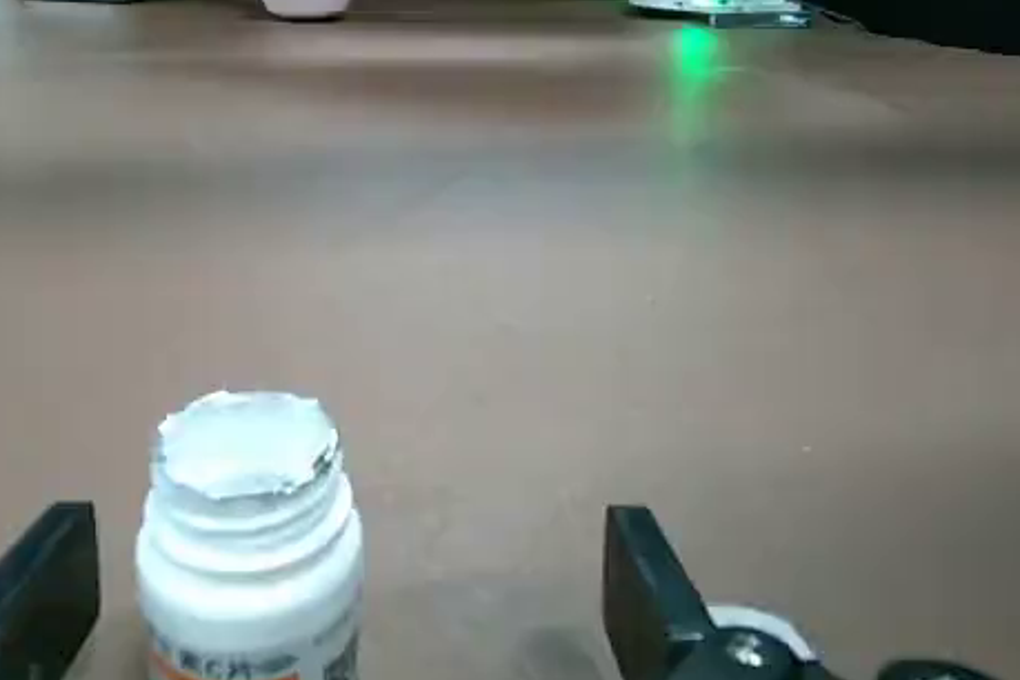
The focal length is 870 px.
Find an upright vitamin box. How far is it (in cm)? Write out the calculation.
Position in the image: (247, 570)
Edge pixels: (138, 574), (363, 574)
Span in pixels = 363 − 138 = 225 px
True span ≈ 3.2 cm
Depth = focal length × true span ÷ span in pixels = 870 × 3.2 ÷ 225 = 12.4 cm
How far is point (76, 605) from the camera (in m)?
0.131
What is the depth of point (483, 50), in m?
0.804
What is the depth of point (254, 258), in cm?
32.7
